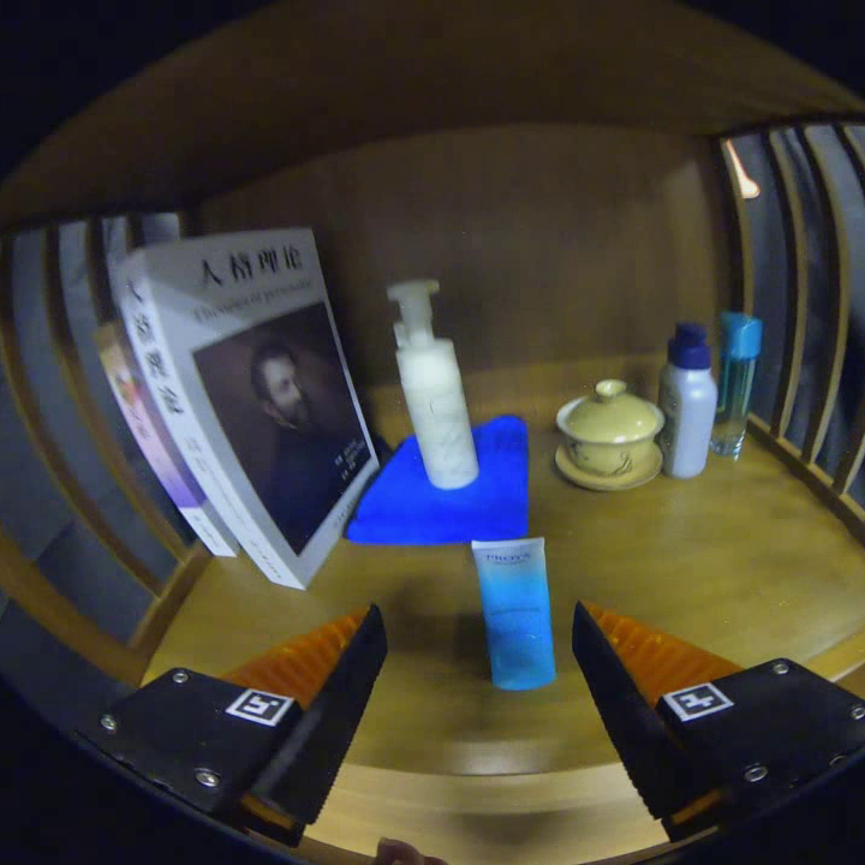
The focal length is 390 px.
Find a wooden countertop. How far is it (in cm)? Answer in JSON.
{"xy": [715, 565], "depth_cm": 20.9}
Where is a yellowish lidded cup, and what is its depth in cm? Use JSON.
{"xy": [609, 430], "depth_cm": 26.5}
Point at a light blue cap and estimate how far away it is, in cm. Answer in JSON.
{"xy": [741, 336], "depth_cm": 24.2}
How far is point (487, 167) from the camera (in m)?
0.255
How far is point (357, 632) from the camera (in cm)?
11.9
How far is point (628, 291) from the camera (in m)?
0.319
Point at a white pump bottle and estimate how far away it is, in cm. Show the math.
Location: (435, 391)
Opposite edges: (402, 391), (461, 378)
Apparent span = sqrt((461 - 402)^2 + (391 - 378)^2) = 60 px
Actual span ≈ 4.2 cm
Distance = focal length * actual span / apparent span = 390 * 4.2 / 60 = 27.3 cm
